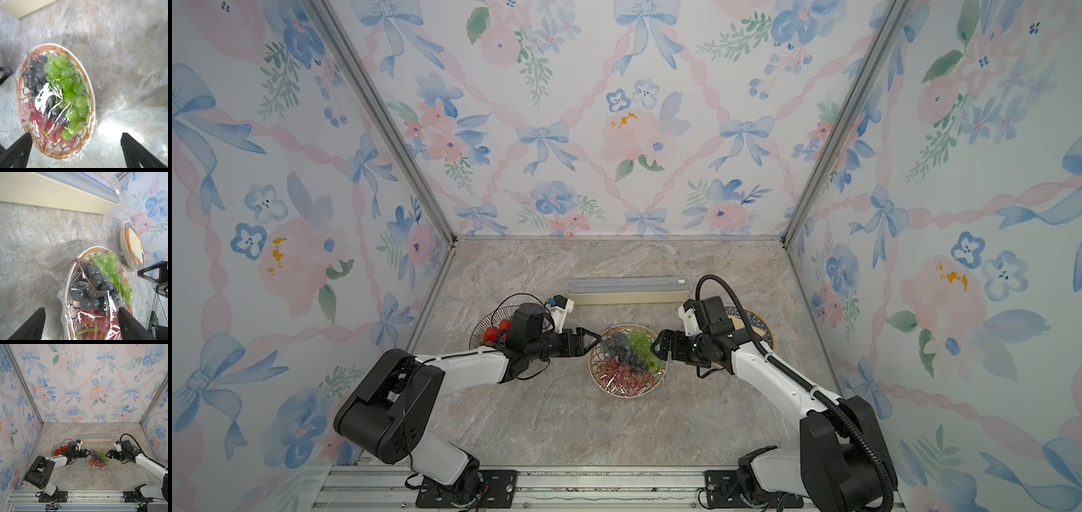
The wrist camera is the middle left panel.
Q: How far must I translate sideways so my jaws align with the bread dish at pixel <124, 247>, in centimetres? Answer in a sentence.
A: In the left-right direction, the bread dish at pixel <124, 247> is displaced from the claw by 14.8 centimetres right.
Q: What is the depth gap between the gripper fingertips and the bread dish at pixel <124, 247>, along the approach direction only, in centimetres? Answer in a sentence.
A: The approach depth from the fingertips to the bread dish at pixel <124, 247> is about 24.6 centimetres.
